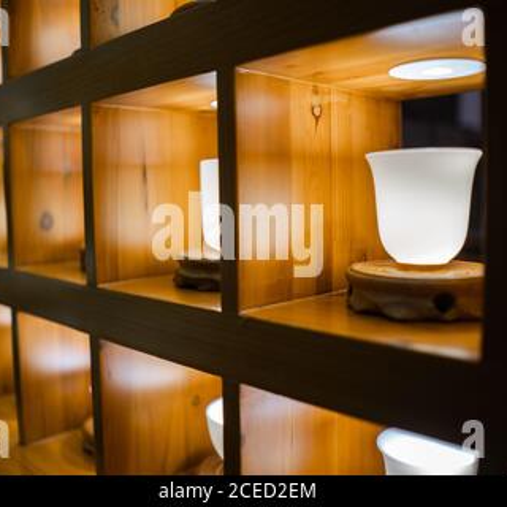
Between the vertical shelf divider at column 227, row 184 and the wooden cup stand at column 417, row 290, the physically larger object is the vertical shelf divider.
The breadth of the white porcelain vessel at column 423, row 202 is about 94 mm.
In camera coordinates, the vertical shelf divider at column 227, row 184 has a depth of 688 mm.
